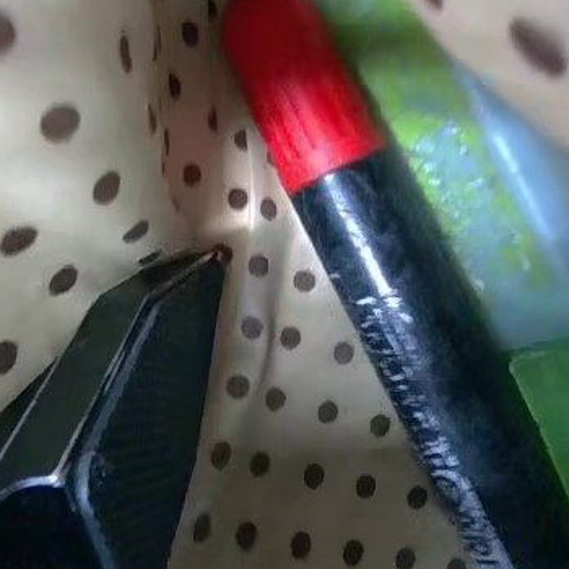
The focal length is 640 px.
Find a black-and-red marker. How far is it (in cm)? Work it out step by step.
Location: (405, 296)
Endpoints: (358, 329), (462, 278)
Size in the image = √((462 − 358)² + (329 − 278)²) = 116 px
True size ≈ 1.7 cm
Depth = focal length × true size / size in the image = 640 × 1.7 / 116 = 9.4 cm
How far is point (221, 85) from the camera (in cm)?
10.0
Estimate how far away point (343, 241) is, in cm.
9.5
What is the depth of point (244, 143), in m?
0.103
